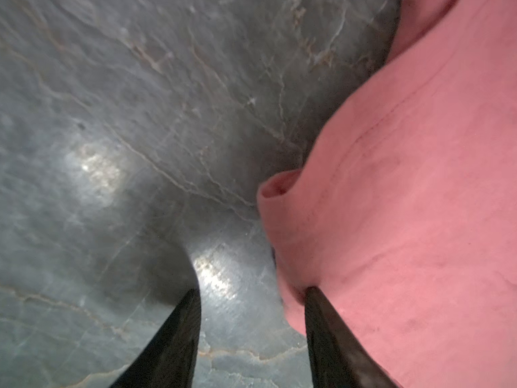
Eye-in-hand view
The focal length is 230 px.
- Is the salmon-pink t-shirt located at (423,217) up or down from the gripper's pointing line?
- up
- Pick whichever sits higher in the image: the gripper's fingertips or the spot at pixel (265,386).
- the gripper's fingertips
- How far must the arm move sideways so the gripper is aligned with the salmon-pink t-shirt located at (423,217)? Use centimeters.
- 7.8 centimeters to the right
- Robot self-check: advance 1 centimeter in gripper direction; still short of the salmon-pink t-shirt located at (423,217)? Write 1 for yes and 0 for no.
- 1
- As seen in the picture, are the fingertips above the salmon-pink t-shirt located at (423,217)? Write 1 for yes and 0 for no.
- 0
